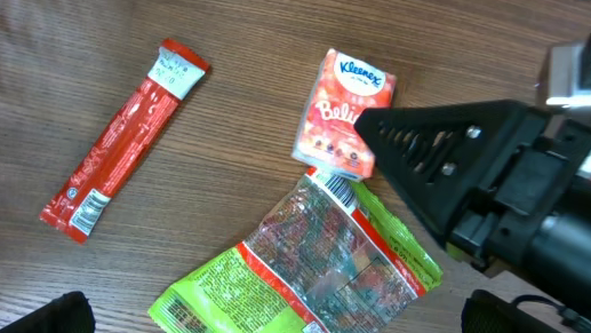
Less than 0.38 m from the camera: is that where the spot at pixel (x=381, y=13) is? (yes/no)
Yes
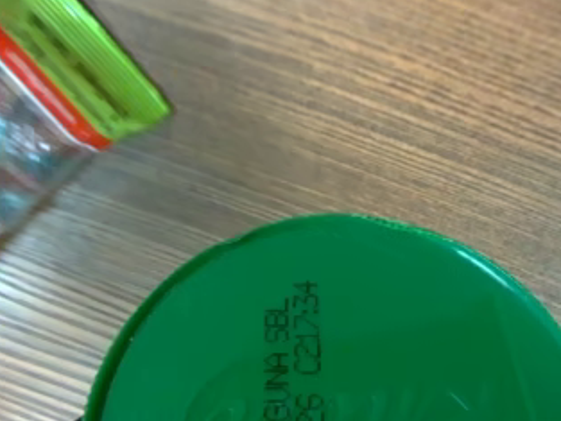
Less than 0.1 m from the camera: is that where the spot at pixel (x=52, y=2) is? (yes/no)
No
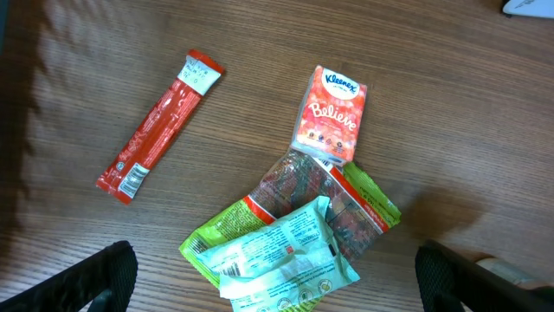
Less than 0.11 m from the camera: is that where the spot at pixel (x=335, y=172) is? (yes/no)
No
